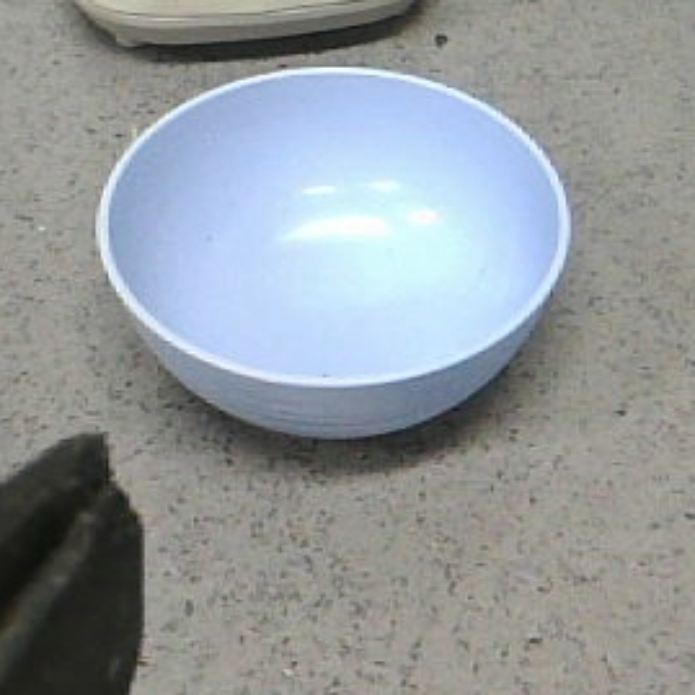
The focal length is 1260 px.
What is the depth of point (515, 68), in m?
0.501
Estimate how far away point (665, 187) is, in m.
0.457
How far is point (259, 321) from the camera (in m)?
0.387
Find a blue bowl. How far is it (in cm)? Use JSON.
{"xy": [337, 244], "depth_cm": 40.9}
